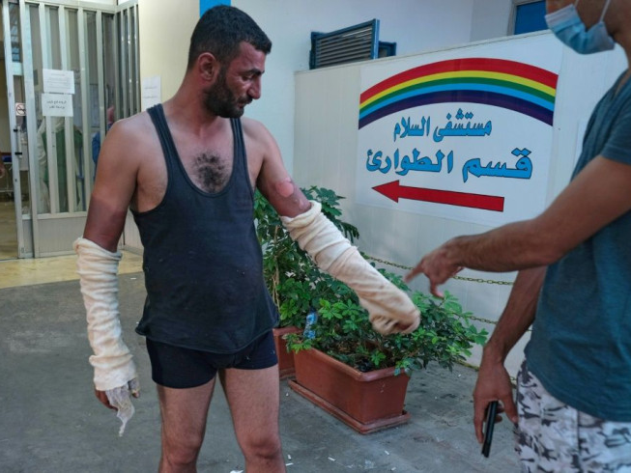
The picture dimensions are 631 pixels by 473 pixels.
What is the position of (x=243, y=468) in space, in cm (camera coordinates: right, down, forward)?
(-33, 109, 271)

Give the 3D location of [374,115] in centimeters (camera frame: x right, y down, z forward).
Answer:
(46, -95, 454)

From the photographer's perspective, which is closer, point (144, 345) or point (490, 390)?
point (490, 390)

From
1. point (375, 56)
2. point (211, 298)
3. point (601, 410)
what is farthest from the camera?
point (375, 56)

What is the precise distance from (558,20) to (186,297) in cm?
127

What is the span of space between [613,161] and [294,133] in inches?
182

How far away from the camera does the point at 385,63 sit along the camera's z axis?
14.5 ft

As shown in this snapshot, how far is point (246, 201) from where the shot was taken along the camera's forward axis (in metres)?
1.91

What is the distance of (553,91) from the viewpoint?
131 inches

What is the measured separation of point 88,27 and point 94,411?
15.7ft

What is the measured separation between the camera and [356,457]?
2834 mm

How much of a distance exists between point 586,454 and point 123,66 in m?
6.40

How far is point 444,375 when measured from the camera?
3809mm

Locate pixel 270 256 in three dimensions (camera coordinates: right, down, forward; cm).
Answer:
(-29, 13, 370)

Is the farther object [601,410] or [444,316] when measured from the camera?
[444,316]

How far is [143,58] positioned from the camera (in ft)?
19.8

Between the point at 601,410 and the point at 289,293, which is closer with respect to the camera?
the point at 601,410

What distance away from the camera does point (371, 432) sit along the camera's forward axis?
3048 mm

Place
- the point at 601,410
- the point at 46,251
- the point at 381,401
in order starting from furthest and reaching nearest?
the point at 46,251
the point at 381,401
the point at 601,410

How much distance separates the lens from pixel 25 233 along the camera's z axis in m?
6.44

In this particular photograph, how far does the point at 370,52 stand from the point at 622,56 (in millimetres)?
2341

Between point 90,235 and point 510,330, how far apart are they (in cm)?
126

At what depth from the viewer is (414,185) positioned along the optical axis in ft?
13.8
